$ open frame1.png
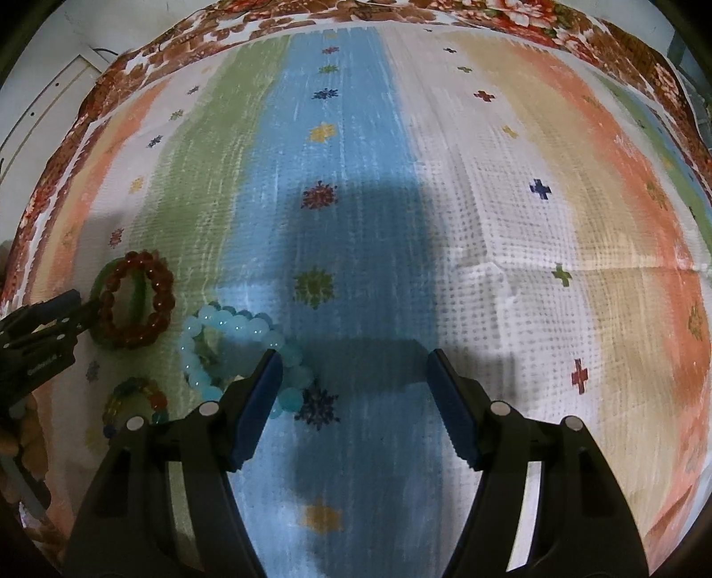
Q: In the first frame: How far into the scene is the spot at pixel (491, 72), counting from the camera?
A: Around 19.9 centimetres.
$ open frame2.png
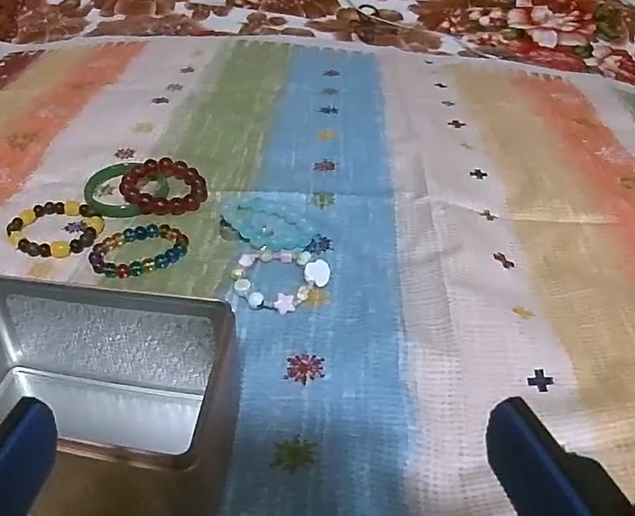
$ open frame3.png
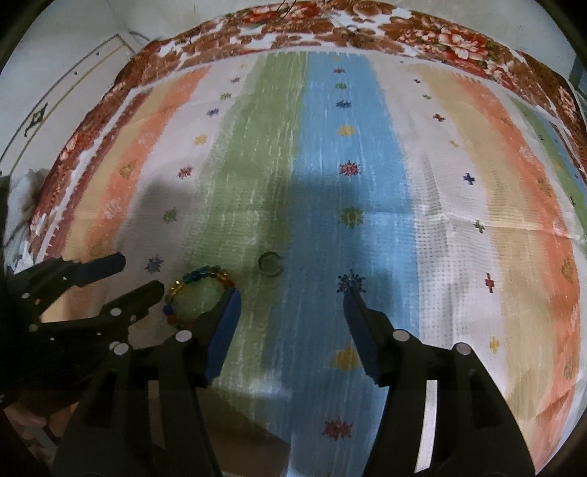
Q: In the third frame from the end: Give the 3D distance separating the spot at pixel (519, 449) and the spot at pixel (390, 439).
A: approx 6.6 centimetres
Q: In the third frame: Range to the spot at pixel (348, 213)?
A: Estimated at 19.7 centimetres.
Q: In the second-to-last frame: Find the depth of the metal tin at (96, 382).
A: It's about 27.2 centimetres away.
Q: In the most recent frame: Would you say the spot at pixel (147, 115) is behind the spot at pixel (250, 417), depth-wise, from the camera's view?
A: yes
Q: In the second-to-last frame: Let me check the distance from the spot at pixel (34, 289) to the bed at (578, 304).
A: roughly 34.9 centimetres
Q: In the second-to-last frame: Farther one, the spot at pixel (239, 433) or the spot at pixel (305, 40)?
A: It's the spot at pixel (305, 40).
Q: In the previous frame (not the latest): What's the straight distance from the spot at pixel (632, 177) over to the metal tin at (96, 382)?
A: About 55.2 centimetres, straight-line.
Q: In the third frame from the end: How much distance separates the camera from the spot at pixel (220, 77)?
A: 24.4 centimetres from the camera.
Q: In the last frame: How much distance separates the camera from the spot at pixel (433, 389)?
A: Around 12.0 centimetres.
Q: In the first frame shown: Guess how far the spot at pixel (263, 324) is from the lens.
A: I'd estimate 13.3 centimetres.
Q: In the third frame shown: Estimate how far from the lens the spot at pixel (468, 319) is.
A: About 14.0 centimetres.
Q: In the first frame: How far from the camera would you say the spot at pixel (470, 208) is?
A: Depth: 14.1 centimetres.
